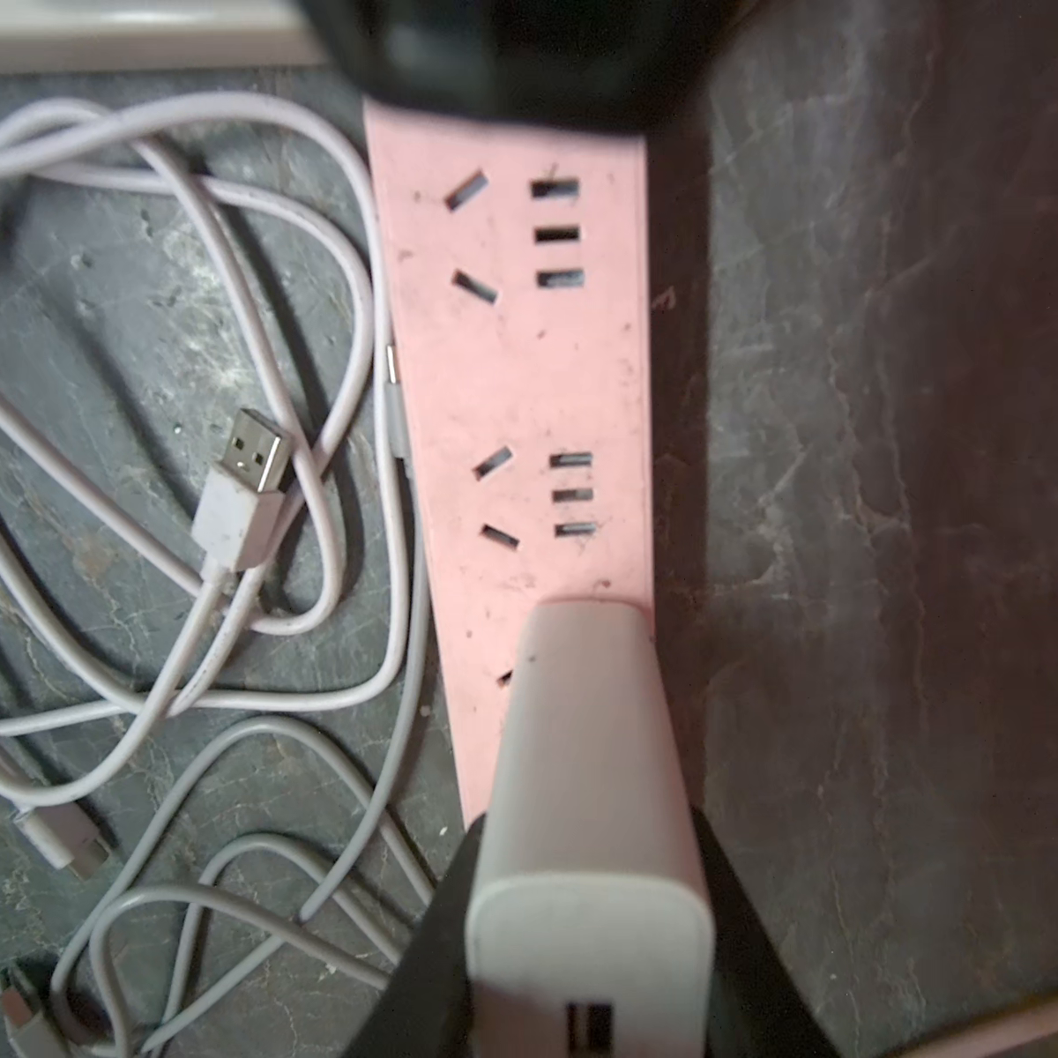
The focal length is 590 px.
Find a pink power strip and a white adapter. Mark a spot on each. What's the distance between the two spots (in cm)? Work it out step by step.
Pink power strip: at (512, 211), depth ≈ 9.6 cm
White adapter: at (589, 935), depth ≈ 6.1 cm
Difference in the image plane ≈ 8.7 cm
Depth difference = 9.6 - 6.1 = 3.5 cm
Total distance = √(difference in the image plane² + depth difference²) = √(8.7² + 3.5²) = 9.4 cm
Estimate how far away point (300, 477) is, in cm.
12.8
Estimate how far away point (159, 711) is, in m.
0.139
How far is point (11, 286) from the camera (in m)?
0.124
